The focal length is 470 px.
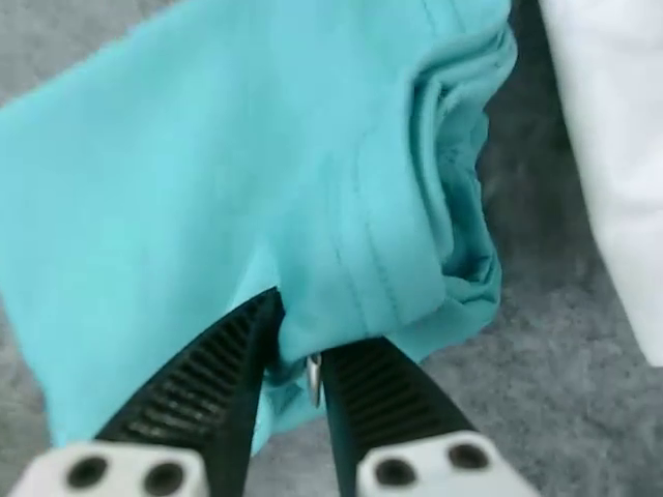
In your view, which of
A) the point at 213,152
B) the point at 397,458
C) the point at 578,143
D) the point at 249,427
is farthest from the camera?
the point at 213,152

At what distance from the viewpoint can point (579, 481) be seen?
13.7 cm

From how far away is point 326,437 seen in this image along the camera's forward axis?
0.507 ft

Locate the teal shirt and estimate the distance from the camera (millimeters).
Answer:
[208, 176], 146 millimeters

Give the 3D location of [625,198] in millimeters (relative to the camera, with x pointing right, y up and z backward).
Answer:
(73, 11, -116)

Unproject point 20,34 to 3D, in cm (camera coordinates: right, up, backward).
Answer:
(-10.9, 7.4, -16.7)

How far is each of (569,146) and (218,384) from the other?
0.110 metres

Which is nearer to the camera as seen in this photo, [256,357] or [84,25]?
[256,357]

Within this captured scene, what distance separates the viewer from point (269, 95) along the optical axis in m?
0.141

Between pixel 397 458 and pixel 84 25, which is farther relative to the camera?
pixel 84 25

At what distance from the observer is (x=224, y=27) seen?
0.464 ft

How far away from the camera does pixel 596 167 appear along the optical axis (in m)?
0.119

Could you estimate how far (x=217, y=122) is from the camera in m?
0.145

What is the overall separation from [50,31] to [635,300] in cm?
20.0

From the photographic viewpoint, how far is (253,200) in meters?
0.142

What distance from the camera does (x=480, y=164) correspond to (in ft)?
0.446

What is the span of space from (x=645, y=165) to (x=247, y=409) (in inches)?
4.25

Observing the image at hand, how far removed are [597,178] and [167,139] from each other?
0.404 ft
